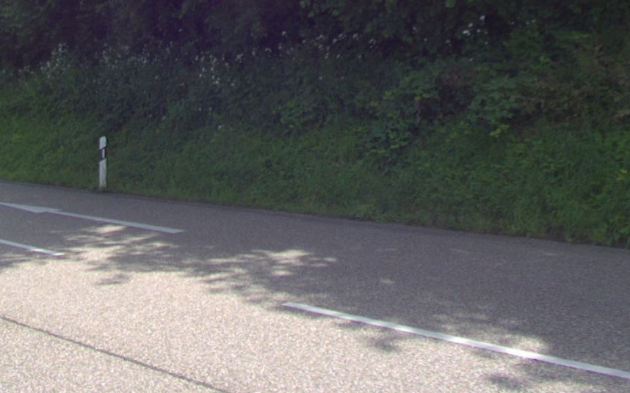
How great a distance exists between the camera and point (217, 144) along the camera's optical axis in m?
14.3

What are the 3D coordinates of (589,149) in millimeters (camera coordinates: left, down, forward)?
(-3614, -659, 10679)

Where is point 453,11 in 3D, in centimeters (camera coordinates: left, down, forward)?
(-255, -337, 1403)

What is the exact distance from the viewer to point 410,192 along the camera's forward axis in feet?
36.6

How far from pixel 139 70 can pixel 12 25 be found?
6.31 m

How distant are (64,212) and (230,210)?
2.51 metres

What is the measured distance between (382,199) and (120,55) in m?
8.72

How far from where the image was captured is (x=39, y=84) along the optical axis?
1982 cm

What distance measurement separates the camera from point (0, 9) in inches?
891

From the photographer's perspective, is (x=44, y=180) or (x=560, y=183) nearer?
(x=560, y=183)

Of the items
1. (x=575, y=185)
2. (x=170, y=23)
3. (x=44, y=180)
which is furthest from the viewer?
(x=170, y=23)

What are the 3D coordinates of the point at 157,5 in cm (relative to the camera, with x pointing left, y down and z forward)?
(393, -465, 1777)

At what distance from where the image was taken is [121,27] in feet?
61.2

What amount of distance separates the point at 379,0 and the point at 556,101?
12.2 ft

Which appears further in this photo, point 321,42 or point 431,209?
point 321,42

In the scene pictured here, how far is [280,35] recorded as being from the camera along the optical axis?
1622 cm

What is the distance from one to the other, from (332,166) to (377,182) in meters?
1.00

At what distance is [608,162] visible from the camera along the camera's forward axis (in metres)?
10.2

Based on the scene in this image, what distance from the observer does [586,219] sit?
9.74m

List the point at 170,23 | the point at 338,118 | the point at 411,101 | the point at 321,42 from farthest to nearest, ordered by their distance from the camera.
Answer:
the point at 170,23 → the point at 321,42 → the point at 338,118 → the point at 411,101

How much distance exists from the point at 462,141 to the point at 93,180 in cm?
813

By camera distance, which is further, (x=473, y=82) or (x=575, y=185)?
(x=473, y=82)

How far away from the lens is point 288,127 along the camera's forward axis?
1391 centimetres
